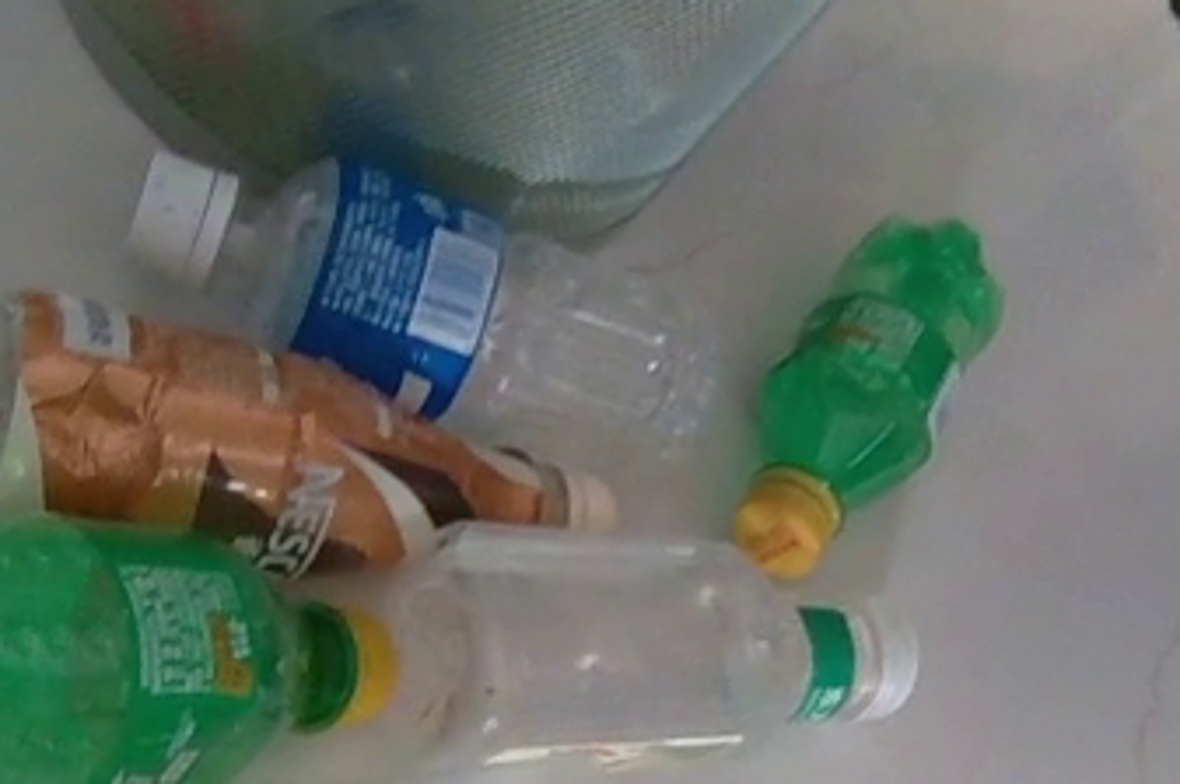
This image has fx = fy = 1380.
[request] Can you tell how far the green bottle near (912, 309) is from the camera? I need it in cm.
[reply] about 46.6 centimetres
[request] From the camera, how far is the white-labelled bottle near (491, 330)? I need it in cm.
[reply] about 36.8 centimetres
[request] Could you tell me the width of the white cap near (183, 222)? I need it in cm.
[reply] about 2.1 centimetres
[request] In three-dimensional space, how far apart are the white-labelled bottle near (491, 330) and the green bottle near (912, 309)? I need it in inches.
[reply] about 6.2 inches
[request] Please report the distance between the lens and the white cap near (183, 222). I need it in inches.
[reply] about 13.6 inches
